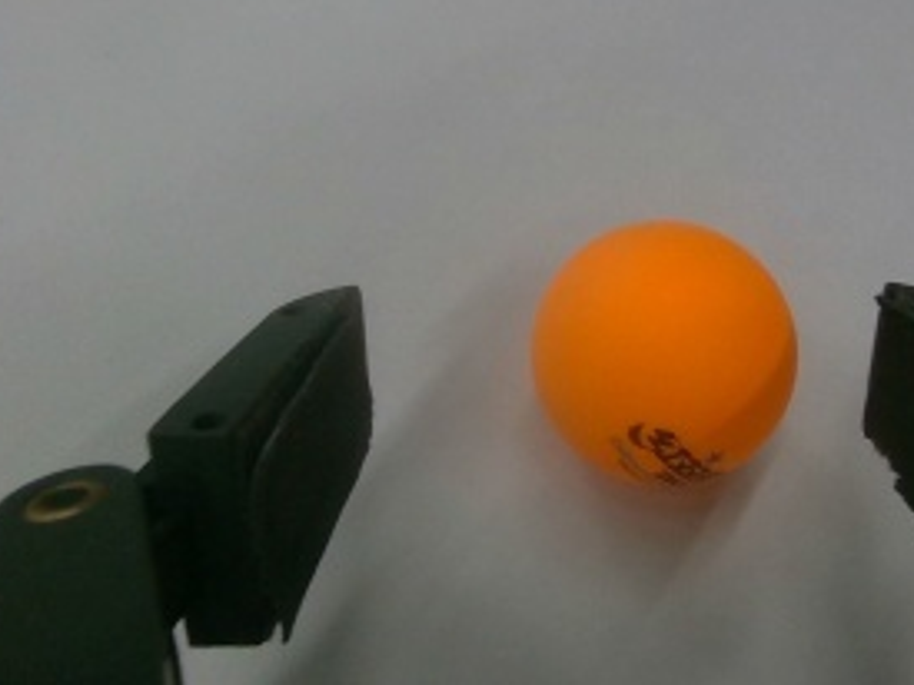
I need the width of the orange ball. Roughly 3.7 cm
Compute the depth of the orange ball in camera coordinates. Roughly 9.5 cm
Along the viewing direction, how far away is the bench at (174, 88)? Roughly 15.8 cm
